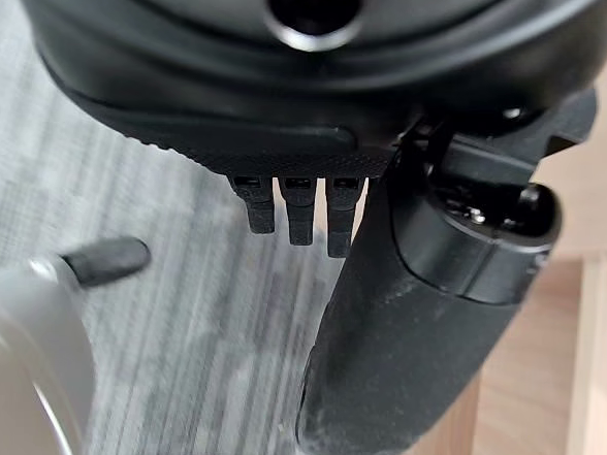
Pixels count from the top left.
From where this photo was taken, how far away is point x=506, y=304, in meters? About 0.059 m.
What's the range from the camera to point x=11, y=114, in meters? The depth is 0.535 m.
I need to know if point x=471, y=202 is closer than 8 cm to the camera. Yes.
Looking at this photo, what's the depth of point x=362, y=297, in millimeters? I'd estimate 69 mm.
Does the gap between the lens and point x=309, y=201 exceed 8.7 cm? Yes.
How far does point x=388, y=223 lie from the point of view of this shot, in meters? I'd estimate 0.062 m.
